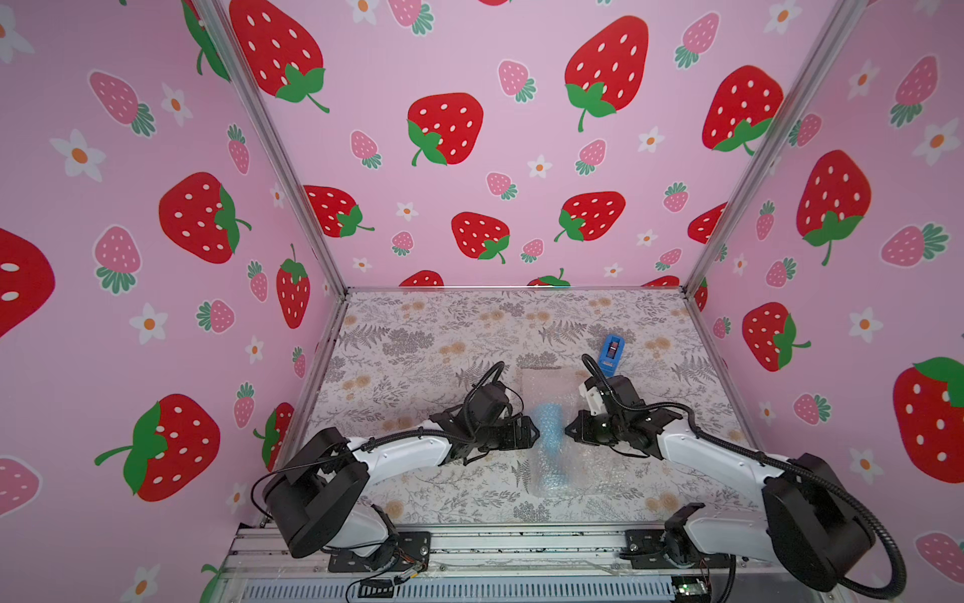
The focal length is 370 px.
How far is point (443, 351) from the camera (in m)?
1.084
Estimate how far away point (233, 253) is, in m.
0.770
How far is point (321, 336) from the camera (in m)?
1.161
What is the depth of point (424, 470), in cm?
86.3
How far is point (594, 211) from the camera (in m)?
1.061
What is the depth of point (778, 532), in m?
0.440
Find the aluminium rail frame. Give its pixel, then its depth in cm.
(483, 549), 77.0 cm
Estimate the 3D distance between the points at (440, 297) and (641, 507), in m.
0.820
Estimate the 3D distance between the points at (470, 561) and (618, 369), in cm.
61.3
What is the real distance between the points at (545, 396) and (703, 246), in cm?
71.9
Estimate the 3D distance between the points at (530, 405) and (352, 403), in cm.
47.6
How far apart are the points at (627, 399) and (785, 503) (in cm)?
29.2
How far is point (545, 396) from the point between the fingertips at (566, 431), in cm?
9.4
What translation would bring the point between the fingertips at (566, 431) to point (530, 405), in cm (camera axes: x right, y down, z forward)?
-8.3, -5.6, 2.0
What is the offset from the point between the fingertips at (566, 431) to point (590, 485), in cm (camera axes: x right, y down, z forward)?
5.1, 11.5, -3.1
